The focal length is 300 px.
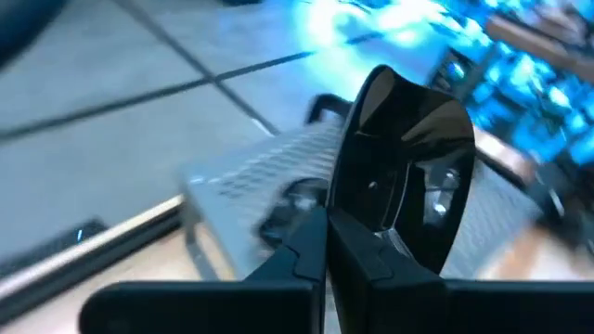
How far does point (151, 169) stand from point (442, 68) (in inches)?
83.17

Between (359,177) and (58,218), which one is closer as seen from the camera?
(359,177)

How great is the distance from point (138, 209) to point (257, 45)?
70.92 inches

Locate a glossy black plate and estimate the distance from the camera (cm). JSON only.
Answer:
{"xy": [400, 167], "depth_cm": 15.7}

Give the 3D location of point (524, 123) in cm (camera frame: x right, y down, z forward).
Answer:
(178.6, -36.6, 235.3)

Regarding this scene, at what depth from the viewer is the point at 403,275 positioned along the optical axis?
0.197ft

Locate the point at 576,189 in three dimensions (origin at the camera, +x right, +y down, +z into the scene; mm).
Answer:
(445, 31, 477)

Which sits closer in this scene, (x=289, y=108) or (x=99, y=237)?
(x=99, y=237)

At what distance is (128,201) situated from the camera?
50.38 inches

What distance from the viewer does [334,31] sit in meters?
3.164

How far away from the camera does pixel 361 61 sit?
9.128ft

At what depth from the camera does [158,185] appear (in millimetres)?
1371

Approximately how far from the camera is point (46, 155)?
1.349 metres

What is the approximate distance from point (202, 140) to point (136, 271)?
1.383m

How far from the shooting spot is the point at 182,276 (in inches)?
12.79

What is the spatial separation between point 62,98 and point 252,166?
1.856m

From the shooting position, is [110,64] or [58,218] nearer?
[58,218]

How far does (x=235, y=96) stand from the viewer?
1963 millimetres
